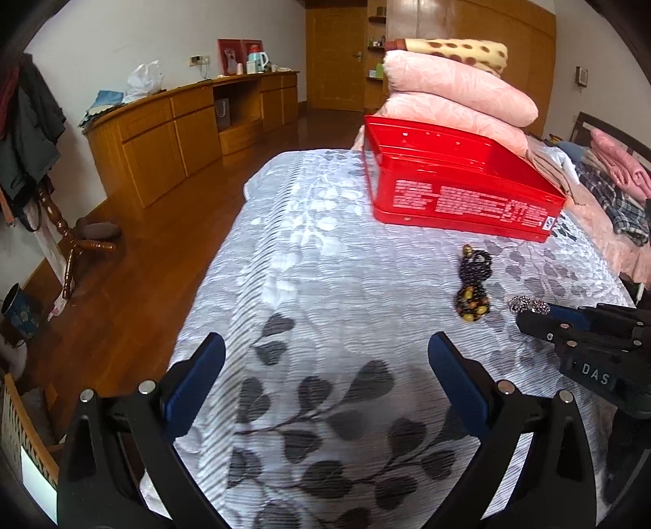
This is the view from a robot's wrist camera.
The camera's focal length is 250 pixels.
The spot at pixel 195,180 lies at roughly 1410 millimetres from the camera.
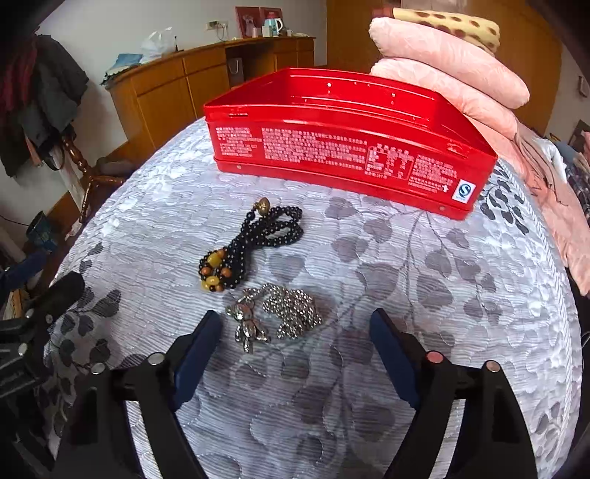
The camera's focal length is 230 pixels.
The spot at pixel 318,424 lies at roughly 85 millimetres from the camera.
